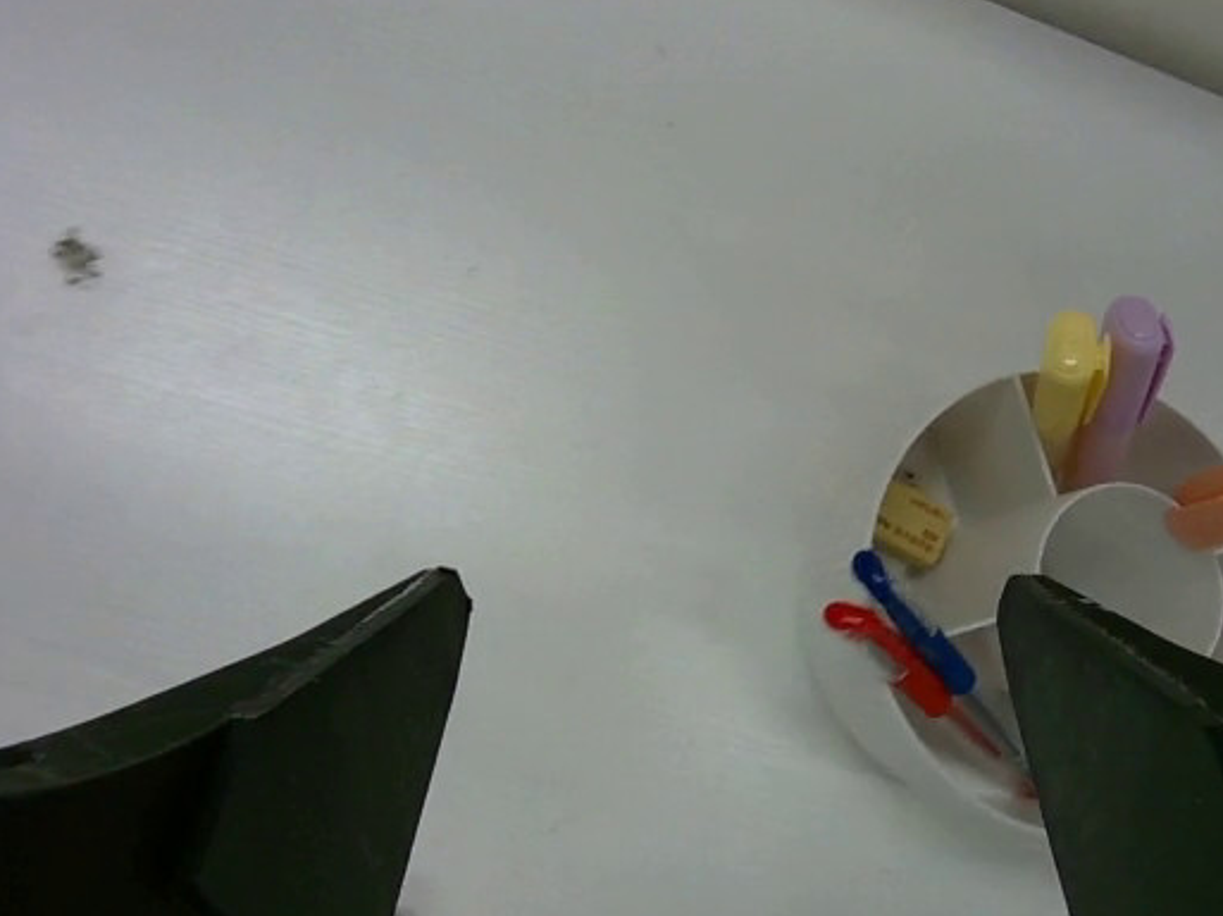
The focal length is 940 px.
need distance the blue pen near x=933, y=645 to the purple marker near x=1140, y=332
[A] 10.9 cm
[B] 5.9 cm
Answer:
A
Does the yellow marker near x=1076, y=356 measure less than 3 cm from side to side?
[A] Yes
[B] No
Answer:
A
